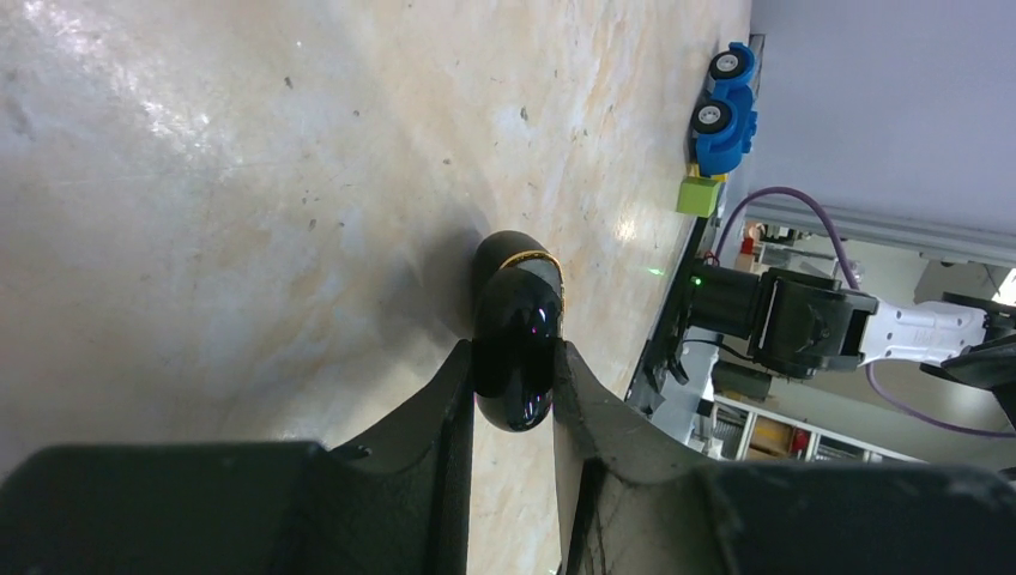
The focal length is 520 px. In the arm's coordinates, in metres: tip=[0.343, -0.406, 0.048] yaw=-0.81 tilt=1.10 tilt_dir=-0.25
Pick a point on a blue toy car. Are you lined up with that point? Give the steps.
Blue toy car: pixel (725, 120)
Spot straight below the gripper: (437, 331)
Gap right in the picture ≈ 0.308 m
Gap up in the picture ≈ 0.049 m
Picture right, in the arm's axes = (cos(yaw), sin(yaw)) = (cos(-0.81), sin(-0.81)) = (0.689, -0.724)
Picture up, in the arm's axes = (-sin(yaw), cos(yaw)) = (0.724, 0.689)
Move = gap right · picture right + gap up · picture up = 0.308 · (0.689, -0.724) + 0.049 · (0.724, 0.689) = (0.248, -0.189) m
Goal = tip + move = (0.343, -0.406) + (0.248, -0.189) = (0.591, -0.595) m
Distance to move = √(0.248² + (-0.189)²) = 0.312 m
Lined up (within 0.02 m)? 0.312 ≥ 0.02, so no
